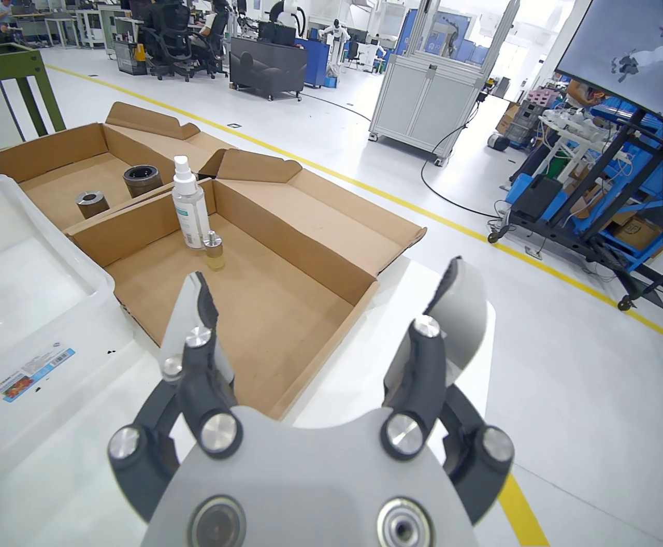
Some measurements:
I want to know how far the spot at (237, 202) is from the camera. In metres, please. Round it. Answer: 0.42 m
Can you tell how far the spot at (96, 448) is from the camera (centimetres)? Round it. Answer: 21 cm
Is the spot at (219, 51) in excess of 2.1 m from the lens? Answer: Yes
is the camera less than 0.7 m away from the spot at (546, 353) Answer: No
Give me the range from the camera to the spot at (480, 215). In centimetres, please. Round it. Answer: 206 cm
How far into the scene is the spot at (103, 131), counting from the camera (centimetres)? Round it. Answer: 51 cm
